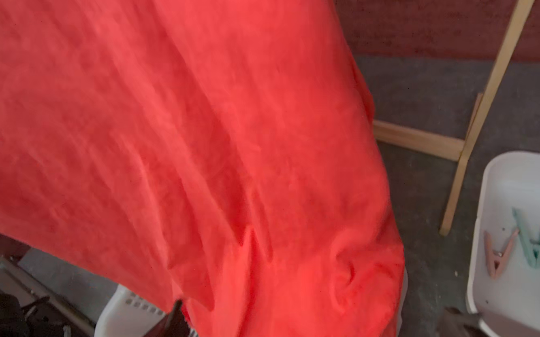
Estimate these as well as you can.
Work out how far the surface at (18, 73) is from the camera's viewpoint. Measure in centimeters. about 18.5cm
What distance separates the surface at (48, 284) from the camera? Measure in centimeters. about 61.0cm
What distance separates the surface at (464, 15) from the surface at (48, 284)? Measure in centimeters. about 96.1cm
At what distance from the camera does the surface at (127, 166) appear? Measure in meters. about 0.227m
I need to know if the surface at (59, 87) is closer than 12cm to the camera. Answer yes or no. no
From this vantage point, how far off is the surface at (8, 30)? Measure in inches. about 6.7in
